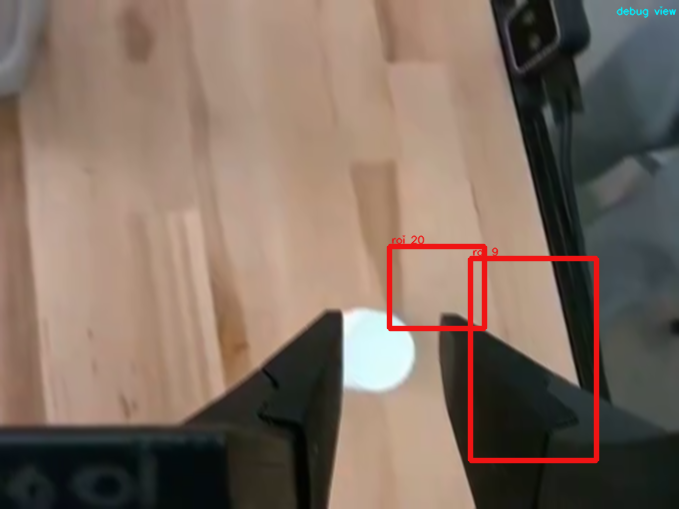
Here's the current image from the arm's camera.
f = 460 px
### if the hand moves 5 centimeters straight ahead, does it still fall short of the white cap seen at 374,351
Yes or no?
yes

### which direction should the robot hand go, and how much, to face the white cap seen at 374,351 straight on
left by 0.1 centimeters, then down by 6.3 centimeters

